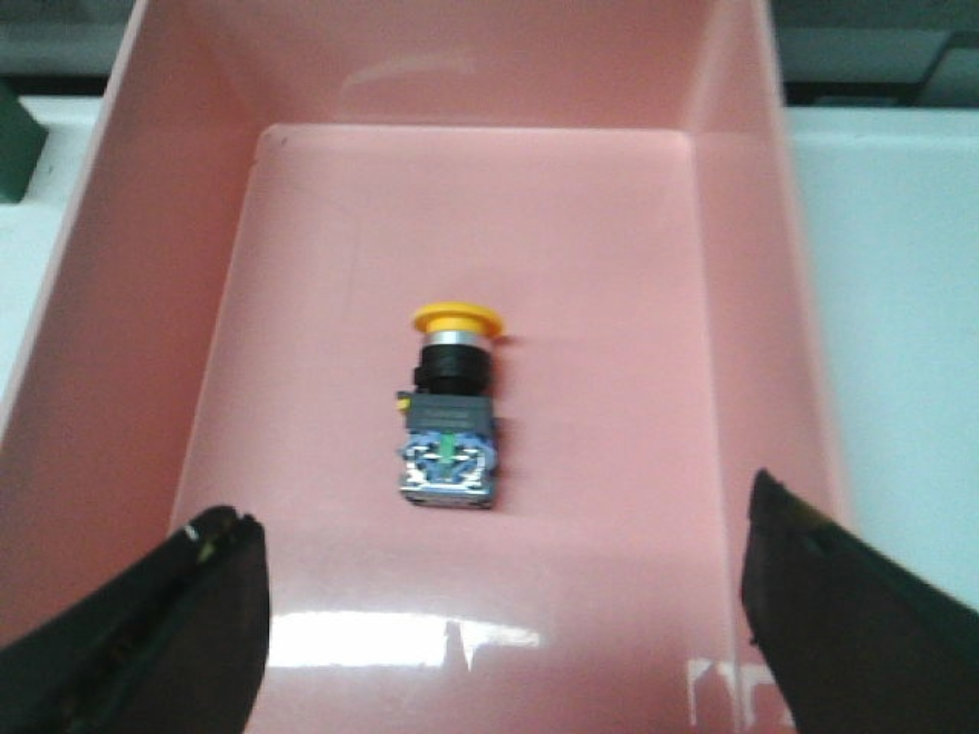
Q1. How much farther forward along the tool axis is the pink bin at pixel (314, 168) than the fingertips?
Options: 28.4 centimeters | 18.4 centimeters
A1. 28.4 centimeters

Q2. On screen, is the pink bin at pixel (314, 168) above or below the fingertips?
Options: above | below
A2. above

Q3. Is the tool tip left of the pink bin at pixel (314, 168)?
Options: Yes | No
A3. No

